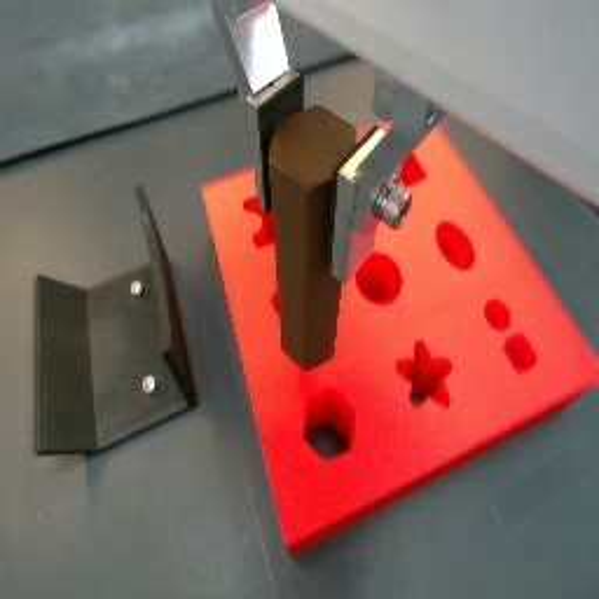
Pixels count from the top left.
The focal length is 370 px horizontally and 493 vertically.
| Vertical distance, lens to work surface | 275 mm. |
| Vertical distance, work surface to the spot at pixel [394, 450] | 49 mm. |
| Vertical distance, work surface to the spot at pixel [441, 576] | 0 mm. |
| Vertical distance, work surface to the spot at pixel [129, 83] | 27 mm. |
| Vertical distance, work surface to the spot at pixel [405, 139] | 208 mm. |
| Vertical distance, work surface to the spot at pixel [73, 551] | 0 mm. |
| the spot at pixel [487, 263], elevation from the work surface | 49 mm. |
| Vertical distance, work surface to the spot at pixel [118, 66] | 38 mm. |
